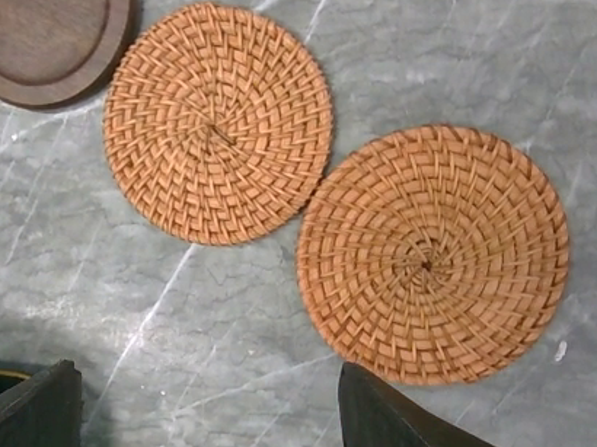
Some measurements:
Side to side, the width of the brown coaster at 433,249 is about 4.2 in.
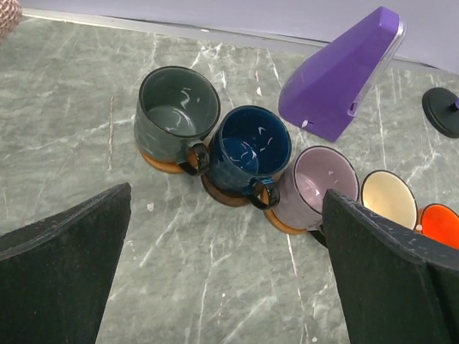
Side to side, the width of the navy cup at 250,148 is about 3.5 in.
